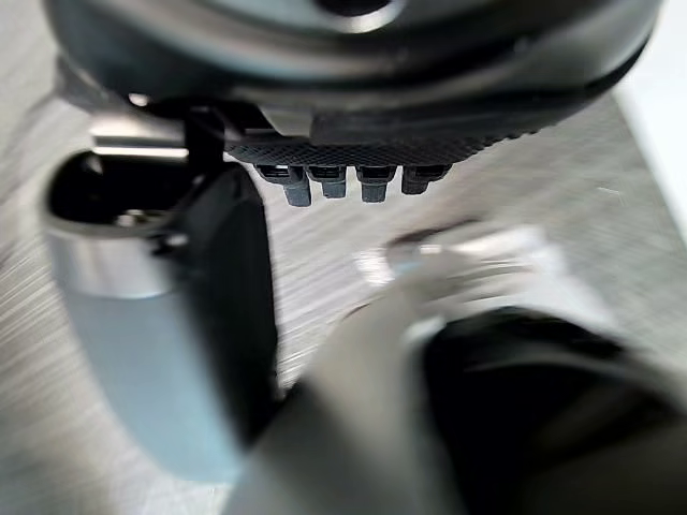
- Give an estimate of the distance between the spot at pixel (404, 415) and the spot at pixel (269, 453). I need it in cm. No need to be exact. Reply in plain English.
- Straight-line distance, the spot at pixel (404, 415) to the spot at pixel (269, 453): 3 cm.
- In this picture, how far from the camera is the spot at pixel (404, 415) (cm)? No need to be exact. Answer in a sentence.
- From where the picture was taken, the spot at pixel (404, 415) is about 7 cm away.
- In three-dimensional space, how far apart are the spot at pixel (176, 119) and the spot at pixel (604, 268) (cm)? No need to be exact. Answer in a sentence.
- The vector from the spot at pixel (176, 119) to the spot at pixel (604, 268) has a length of 73 cm.
- Estimate, in the real 3D scene, the distance from the spot at pixel (252, 64) to the spot at pixel (476, 342). I need it in cm. No need to be exact. Answer in a sentence.
- The 3D distance between the spot at pixel (252, 64) and the spot at pixel (476, 342) comes to 10 cm.
- How far does the camera sit from the spot at pixel (604, 268) (cm)? No need to be exact. Answer in a sentence.
- The spot at pixel (604, 268) has a depth from the camera of 59 cm.
- How far off is the spot at pixel (176, 119) from whoever took this picture (cm)? No need to be exact. Answer in a sentence.
- The range from the camera to the spot at pixel (176, 119) is 5 cm.
